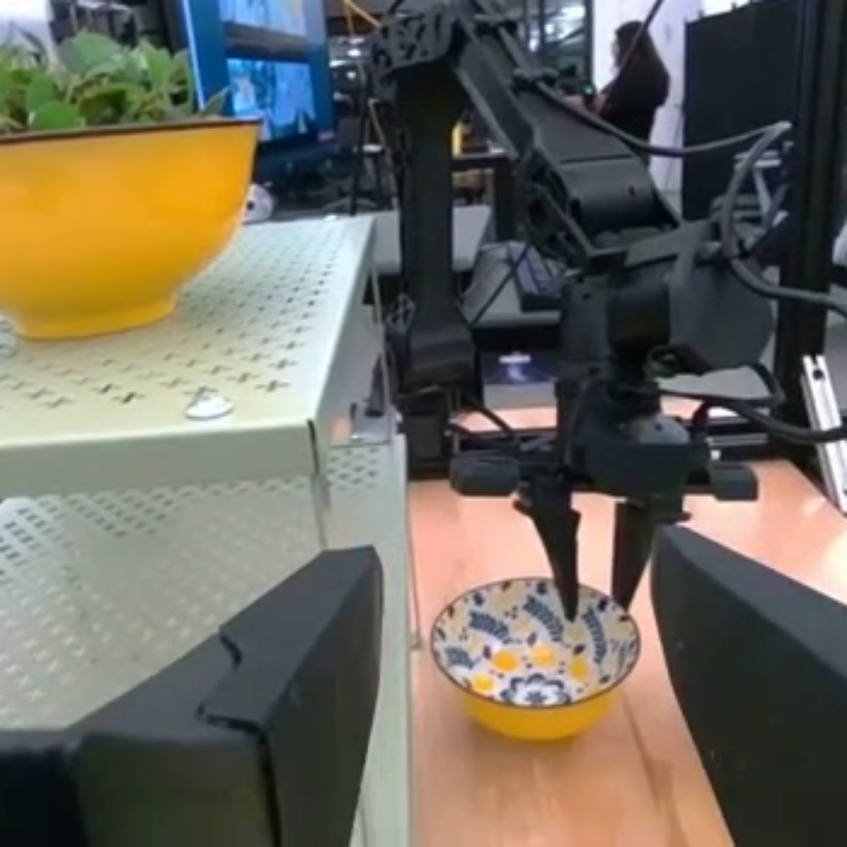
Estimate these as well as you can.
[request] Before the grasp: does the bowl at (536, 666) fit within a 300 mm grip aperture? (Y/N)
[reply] Y
